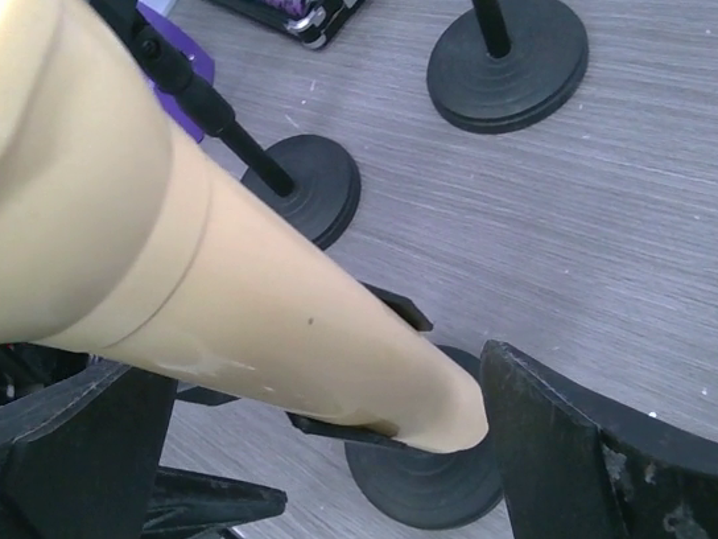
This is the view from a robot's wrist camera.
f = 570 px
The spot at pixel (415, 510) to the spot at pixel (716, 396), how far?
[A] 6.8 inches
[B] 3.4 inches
A
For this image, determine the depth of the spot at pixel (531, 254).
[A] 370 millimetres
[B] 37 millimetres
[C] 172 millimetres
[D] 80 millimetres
A
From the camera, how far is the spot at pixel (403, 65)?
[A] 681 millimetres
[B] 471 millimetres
B
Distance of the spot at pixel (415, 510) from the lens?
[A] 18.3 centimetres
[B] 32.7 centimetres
B
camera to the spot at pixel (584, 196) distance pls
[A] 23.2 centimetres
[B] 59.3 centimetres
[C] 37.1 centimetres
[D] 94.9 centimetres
C
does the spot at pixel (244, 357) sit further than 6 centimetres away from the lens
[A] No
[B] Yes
B
